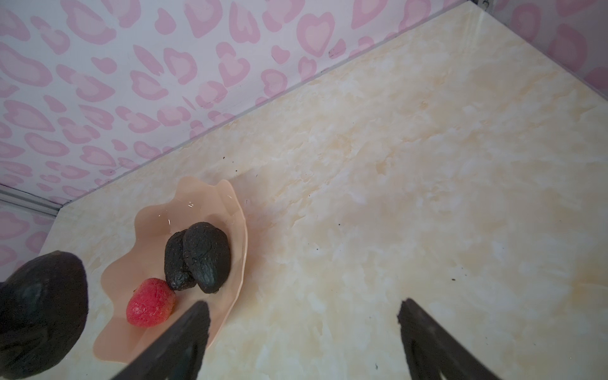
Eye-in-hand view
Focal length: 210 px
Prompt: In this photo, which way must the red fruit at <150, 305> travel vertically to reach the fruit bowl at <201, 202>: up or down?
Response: up

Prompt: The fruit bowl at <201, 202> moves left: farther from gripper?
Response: yes

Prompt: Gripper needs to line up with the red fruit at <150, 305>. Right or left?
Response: left

